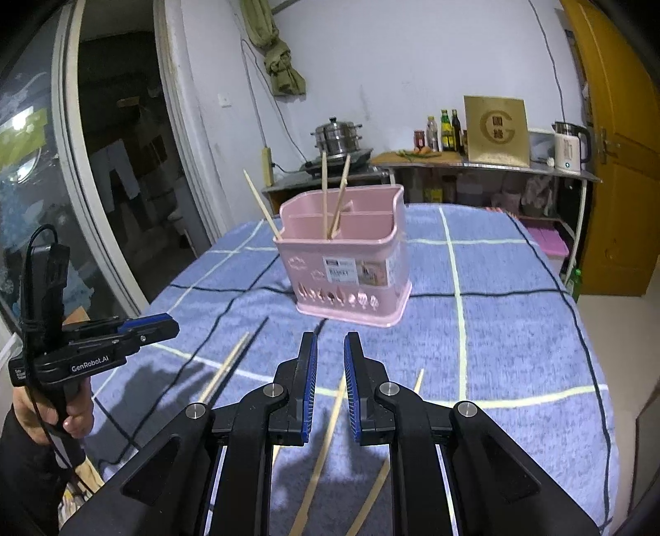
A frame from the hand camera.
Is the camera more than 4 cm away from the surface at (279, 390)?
yes
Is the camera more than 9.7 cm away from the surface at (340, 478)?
yes
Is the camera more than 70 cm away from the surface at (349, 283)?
no
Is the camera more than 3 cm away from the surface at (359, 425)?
yes
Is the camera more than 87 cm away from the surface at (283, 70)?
yes
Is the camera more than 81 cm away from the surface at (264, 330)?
no
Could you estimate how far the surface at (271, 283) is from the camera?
42.0 cm
